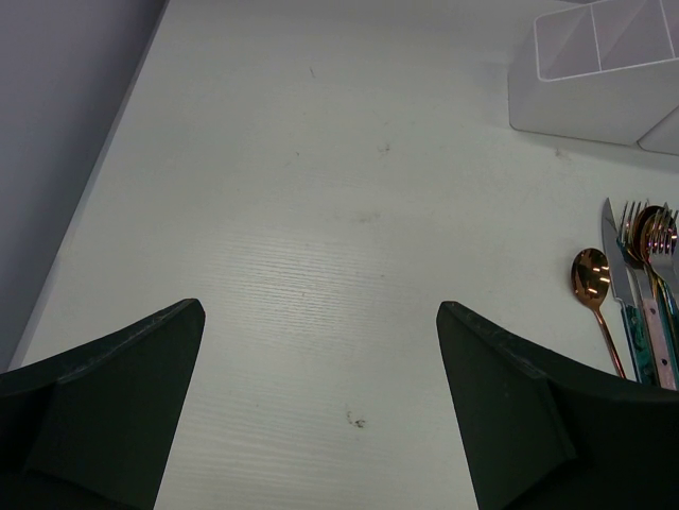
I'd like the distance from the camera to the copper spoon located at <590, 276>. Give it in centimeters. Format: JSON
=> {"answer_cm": 36.9}
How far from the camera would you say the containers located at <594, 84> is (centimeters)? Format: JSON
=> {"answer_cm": 38.5}
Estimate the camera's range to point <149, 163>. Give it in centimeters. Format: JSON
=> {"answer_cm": 41.8}
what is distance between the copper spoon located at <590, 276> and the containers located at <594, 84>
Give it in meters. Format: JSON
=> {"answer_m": 0.181}
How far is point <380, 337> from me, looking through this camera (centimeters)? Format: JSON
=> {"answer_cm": 36.1}
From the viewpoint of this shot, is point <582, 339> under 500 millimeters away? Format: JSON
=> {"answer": true}
